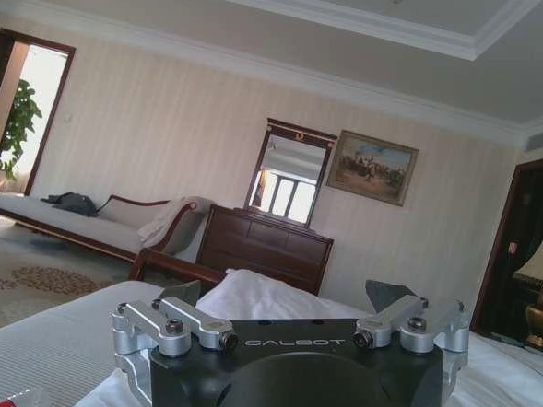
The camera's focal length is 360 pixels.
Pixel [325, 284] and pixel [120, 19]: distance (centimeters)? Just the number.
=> 354.2
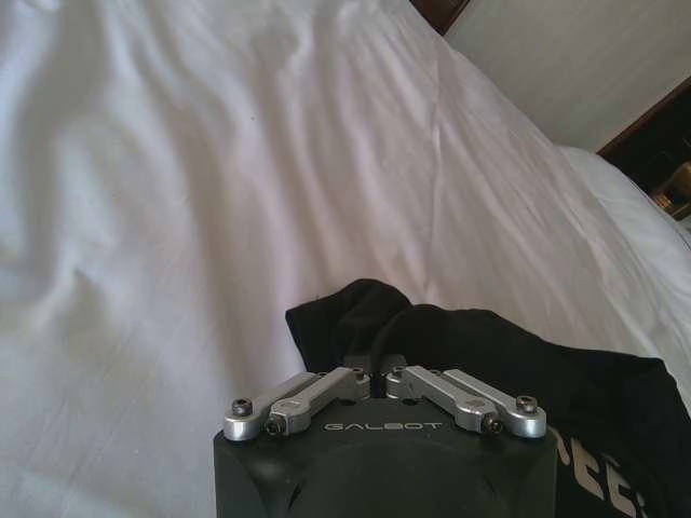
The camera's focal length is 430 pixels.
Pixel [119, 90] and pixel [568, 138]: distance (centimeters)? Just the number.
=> 364.3
